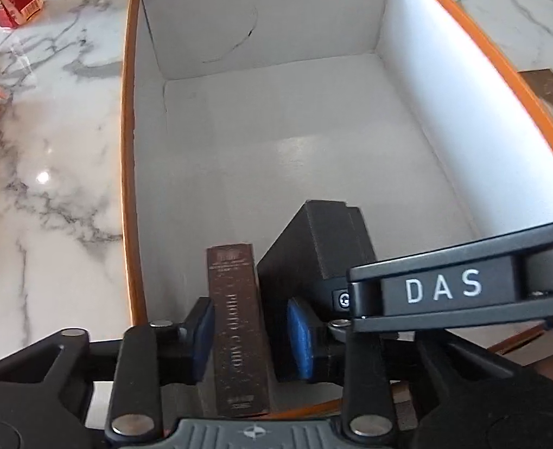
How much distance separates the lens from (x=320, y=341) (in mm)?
110

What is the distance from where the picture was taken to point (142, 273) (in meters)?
0.15

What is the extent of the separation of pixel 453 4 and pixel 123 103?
21.8 centimetres

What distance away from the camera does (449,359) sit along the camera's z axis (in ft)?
0.29

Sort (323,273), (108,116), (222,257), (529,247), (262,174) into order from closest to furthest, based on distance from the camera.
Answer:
(529,247) < (323,273) < (222,257) < (262,174) < (108,116)

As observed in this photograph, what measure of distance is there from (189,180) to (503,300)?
0.25m

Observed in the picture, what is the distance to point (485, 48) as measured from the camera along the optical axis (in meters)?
0.21

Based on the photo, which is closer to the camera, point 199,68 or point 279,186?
point 279,186

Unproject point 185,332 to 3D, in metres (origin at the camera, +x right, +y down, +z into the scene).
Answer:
(-0.025, 0.030, 0.108)

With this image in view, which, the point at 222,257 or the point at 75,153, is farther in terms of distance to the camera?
the point at 75,153

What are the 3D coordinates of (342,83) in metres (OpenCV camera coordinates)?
(0.059, -0.123, 0.340)

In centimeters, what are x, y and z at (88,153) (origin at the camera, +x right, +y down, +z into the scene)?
(-15.6, -5.9, 30.9)

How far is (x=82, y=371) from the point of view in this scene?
8.0 centimetres

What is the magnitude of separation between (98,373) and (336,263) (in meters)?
0.11

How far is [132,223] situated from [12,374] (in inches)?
3.56

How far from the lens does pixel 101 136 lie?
0.32 metres

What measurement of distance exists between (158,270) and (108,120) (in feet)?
0.67

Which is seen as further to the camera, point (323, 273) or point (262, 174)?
point (262, 174)

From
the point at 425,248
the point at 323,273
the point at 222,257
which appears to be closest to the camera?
the point at 323,273

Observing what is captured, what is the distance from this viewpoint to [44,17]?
43.0 centimetres

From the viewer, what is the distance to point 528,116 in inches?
7.43

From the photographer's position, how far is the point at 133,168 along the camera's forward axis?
17.4 cm

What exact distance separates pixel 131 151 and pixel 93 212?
0.13 m
